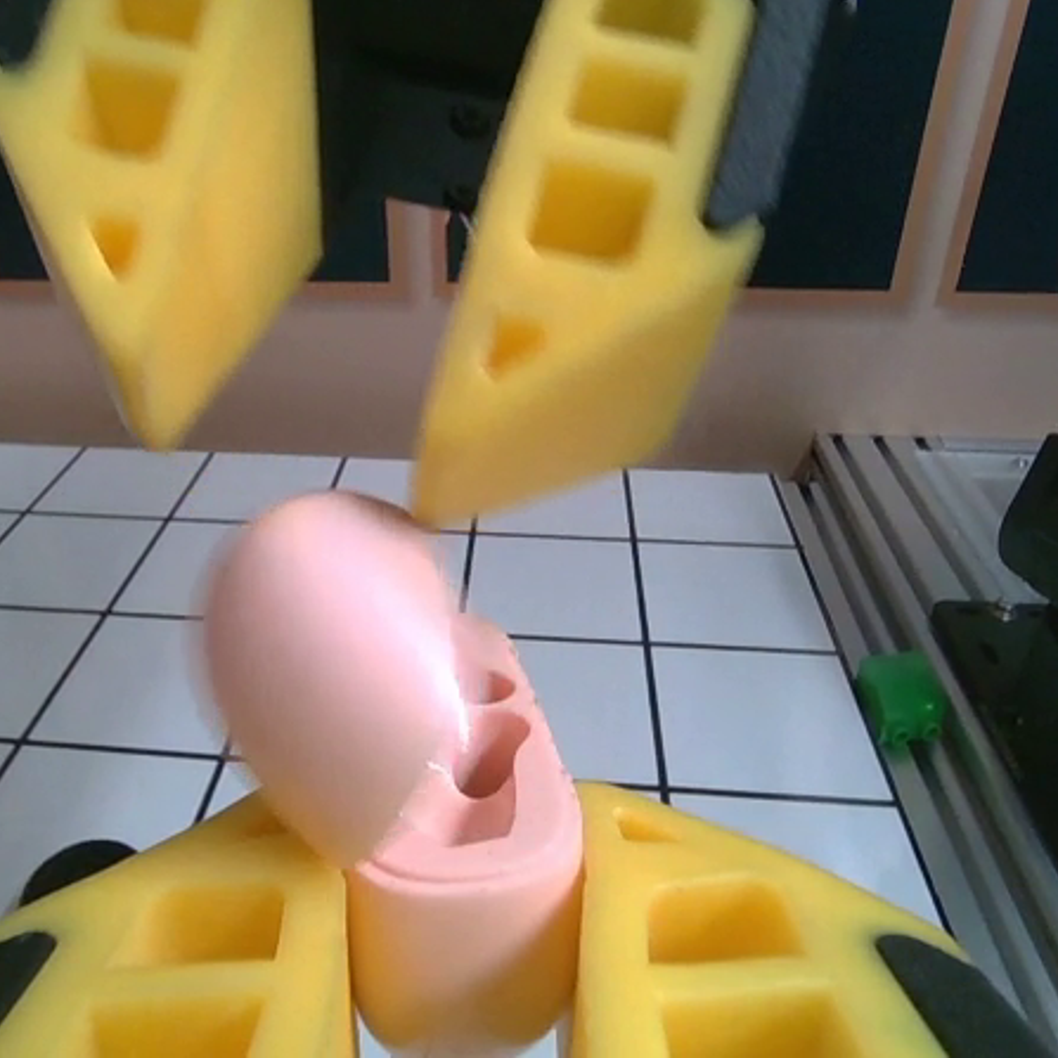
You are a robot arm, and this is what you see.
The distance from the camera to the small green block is 45.0 cm.
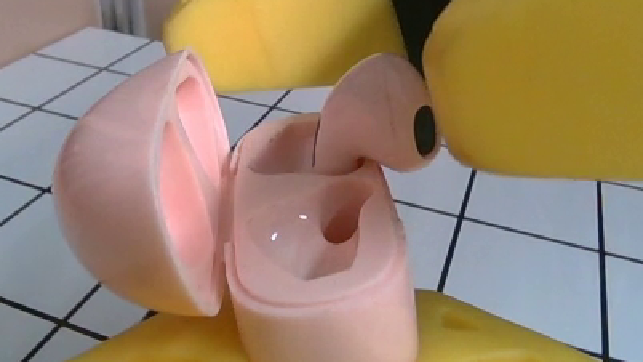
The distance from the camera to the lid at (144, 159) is 6.7 cm.
